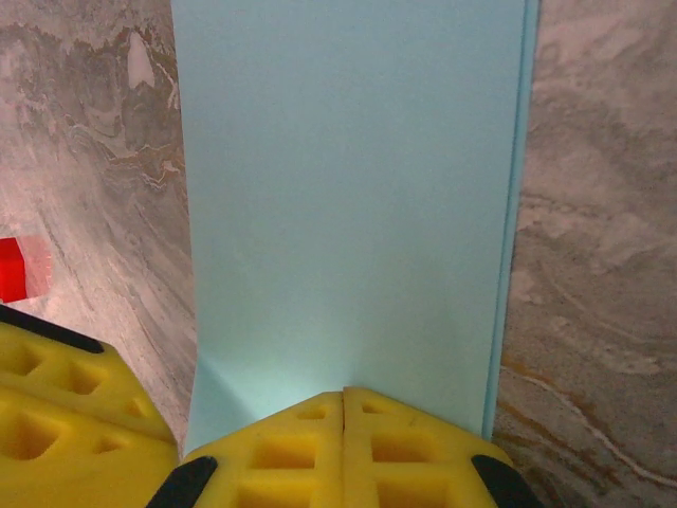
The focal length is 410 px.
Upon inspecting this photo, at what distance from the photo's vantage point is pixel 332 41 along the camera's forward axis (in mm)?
79

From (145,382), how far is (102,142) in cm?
11.4

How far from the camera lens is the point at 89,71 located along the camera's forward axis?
0.569 feet

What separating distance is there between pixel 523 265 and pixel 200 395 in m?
0.132

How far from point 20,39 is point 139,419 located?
264mm

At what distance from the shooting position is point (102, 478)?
78mm

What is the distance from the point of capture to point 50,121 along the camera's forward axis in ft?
0.759

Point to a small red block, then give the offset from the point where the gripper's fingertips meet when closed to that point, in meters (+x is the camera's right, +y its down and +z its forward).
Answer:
(10,270), offset (-0.315, -0.020, 0.296)

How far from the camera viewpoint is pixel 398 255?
77 mm

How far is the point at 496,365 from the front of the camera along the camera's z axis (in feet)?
0.222

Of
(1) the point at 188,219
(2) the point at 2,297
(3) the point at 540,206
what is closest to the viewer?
(3) the point at 540,206

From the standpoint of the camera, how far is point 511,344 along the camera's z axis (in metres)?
0.065

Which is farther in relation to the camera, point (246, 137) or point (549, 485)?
point (246, 137)

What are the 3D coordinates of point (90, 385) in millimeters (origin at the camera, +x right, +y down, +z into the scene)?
(-62, 32, 101)

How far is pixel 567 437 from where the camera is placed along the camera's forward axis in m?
0.062

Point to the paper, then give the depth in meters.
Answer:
(349,189), 0.083 meters

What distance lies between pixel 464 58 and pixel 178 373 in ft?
0.514

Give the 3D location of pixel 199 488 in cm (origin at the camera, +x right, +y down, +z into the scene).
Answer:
(-1.9, 3.2, 5.6)

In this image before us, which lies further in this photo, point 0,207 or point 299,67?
point 0,207
